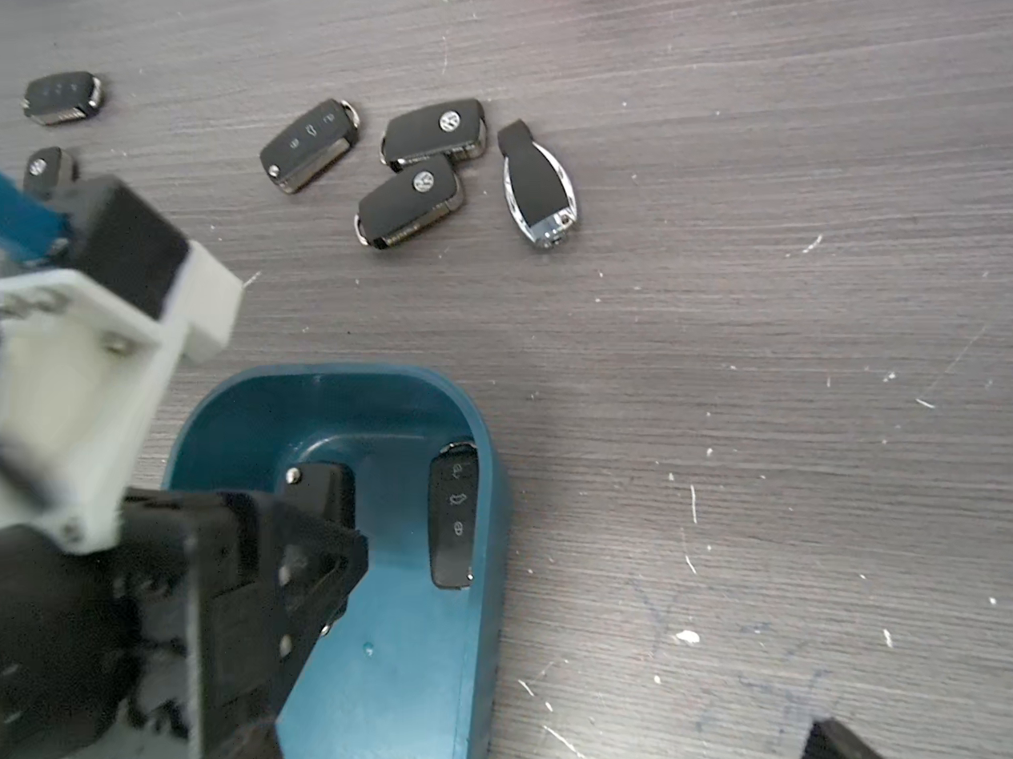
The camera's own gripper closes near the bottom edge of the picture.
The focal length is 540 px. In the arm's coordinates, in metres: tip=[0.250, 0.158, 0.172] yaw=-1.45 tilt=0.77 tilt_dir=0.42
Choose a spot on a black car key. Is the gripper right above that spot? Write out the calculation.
Black car key: at (316, 140)
Spot straight below the gripper: (659, 654)
Gap right in the image ~ -0.205 m
Gap up in the image ~ 0.291 m
Image right, in the arm's axes = (cos(yaw), sin(yaw)) = (cos(-1.45), sin(-1.45)) = (0.121, -0.993)
Image up, in the arm's axes = (-sin(yaw), cos(yaw)) = (0.993, 0.121)
Move = gap right * image right + gap up * image up = -0.205 * (0.121, -0.993) + 0.291 * (0.993, 0.121) = (0.264, 0.239) m
New position = tip + move = (0.250, 0.158) + (0.264, 0.239) = (0.514, 0.397) m
Length of the move = sqrt(0.264**2 + 0.239**2) = 0.356 m
Lined up (within 0.02 m)? 0.356 >= 0.02, so no
